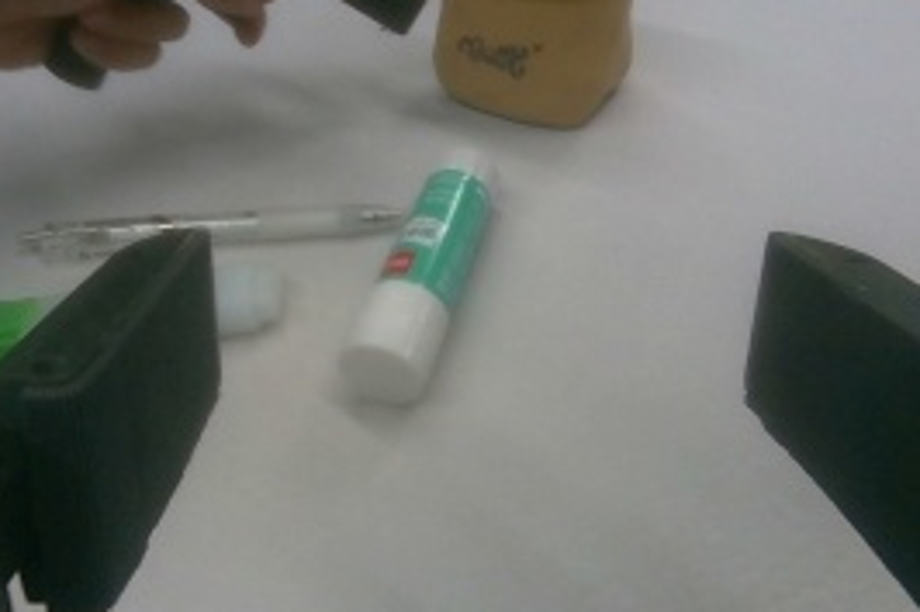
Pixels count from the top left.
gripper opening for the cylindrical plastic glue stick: 25 mm
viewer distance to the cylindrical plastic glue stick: 204 mm
